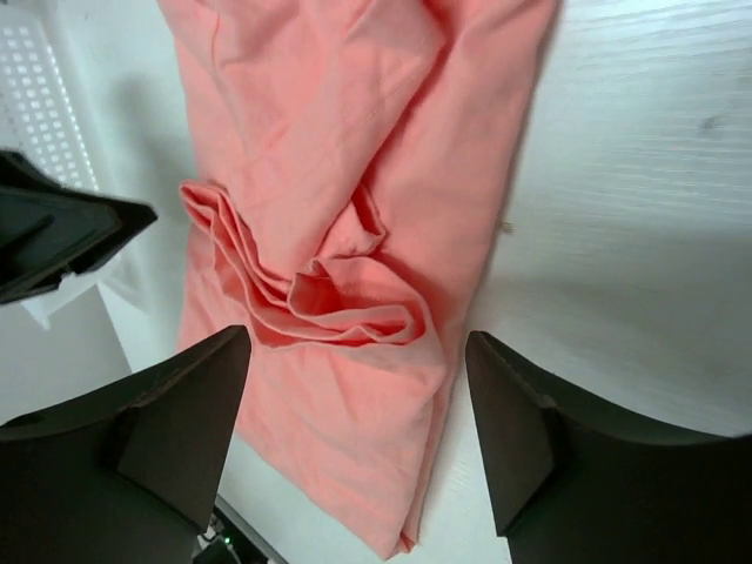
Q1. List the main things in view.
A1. pink cloth, white tabletop, white perforated object, black gripper parts

Q2. How much more must the gripper move forward for its fingers to be level with the shirt located at (354,141)? Tell me briefly.
A2. Close to 0.093 m.

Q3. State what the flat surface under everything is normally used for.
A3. It is normally used for resting things on while working.

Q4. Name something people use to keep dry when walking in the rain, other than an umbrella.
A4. a raincoat

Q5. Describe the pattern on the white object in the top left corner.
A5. rows of small holes

